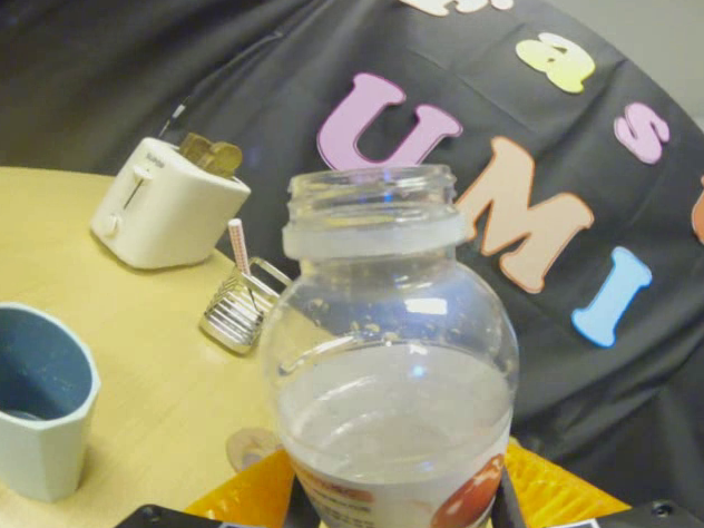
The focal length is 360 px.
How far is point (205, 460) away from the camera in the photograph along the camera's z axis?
203 mm

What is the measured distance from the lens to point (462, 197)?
785 millimetres

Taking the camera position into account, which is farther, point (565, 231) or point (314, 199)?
point (565, 231)

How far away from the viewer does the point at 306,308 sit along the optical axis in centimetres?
8.3

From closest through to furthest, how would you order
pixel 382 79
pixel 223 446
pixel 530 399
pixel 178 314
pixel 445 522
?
pixel 445 522 < pixel 223 446 < pixel 178 314 < pixel 530 399 < pixel 382 79

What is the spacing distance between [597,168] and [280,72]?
2.889ft

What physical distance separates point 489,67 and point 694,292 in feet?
3.075

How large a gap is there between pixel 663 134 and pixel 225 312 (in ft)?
4.296

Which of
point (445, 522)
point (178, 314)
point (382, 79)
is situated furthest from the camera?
point (382, 79)

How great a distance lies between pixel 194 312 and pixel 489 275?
0.622 meters

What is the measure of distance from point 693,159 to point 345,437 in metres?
1.400

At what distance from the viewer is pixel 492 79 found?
2.646 feet

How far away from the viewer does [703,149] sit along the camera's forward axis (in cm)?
77.0

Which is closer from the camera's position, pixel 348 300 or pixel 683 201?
pixel 348 300

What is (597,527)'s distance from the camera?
0.046 m

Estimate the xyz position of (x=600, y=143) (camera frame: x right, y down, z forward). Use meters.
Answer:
(0.658, -0.408, 0.784)

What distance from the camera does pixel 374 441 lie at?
0.229 feet

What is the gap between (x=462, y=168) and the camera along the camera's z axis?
0.790 m

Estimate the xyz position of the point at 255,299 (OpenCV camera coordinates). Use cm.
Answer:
(-10.7, 4.2, 39.1)

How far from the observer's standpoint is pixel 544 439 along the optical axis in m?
0.724

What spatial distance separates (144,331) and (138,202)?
0.582 ft

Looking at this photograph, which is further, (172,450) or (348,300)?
(172,450)

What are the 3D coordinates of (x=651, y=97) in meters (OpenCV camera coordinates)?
(0.957, -0.702, 0.796)
